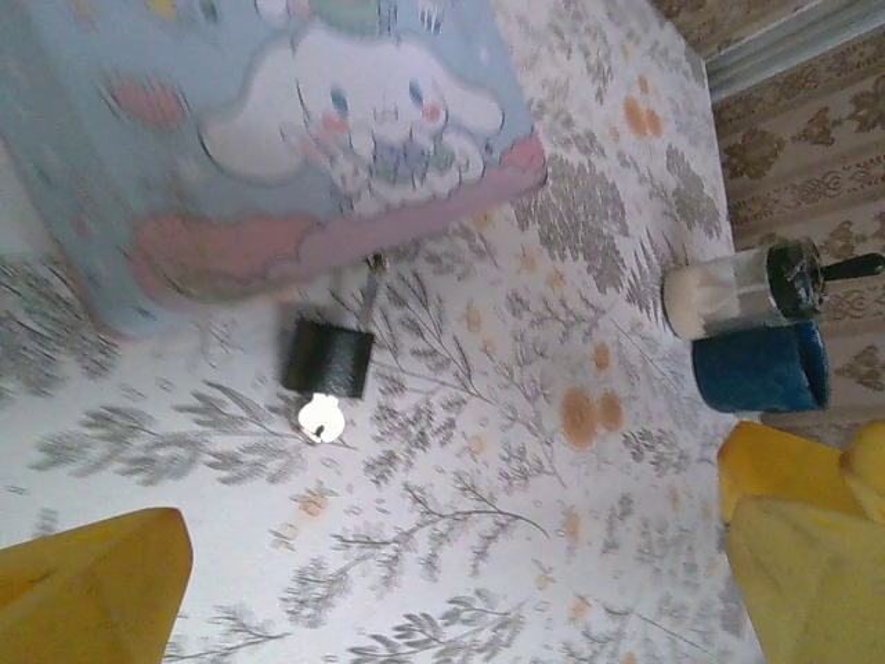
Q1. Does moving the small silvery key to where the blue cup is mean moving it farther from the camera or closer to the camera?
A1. Farther

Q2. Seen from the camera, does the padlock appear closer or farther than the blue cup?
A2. Closer

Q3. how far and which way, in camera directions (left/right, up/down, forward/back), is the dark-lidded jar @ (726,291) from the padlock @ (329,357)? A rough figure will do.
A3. Right 268 millimetres, up 43 millimetres, forward 217 millimetres

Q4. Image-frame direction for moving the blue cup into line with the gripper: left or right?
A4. Left

